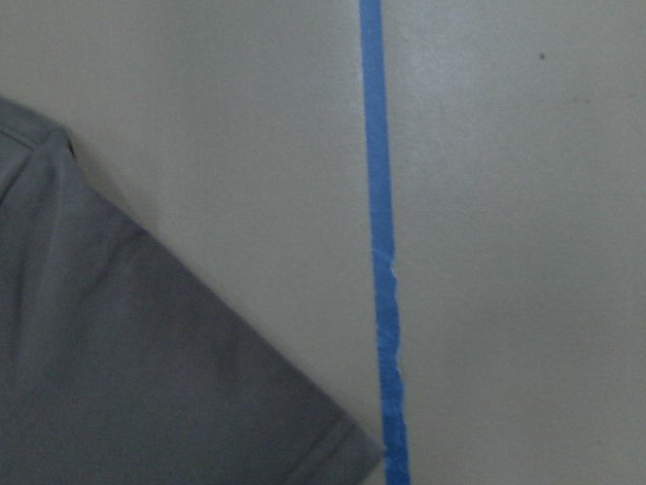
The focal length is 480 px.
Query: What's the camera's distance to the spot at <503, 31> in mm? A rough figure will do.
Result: Roughly 219 mm.
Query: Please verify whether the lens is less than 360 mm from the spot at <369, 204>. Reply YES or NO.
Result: YES.
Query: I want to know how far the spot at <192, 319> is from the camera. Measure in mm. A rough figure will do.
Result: Roughly 215 mm.
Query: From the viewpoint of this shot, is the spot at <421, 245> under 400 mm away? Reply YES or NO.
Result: YES.
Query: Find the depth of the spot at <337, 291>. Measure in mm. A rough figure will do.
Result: Roughly 210 mm.
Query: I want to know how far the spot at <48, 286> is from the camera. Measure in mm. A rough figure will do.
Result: Roughly 223 mm.
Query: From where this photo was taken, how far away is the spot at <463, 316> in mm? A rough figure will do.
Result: Roughly 203 mm.
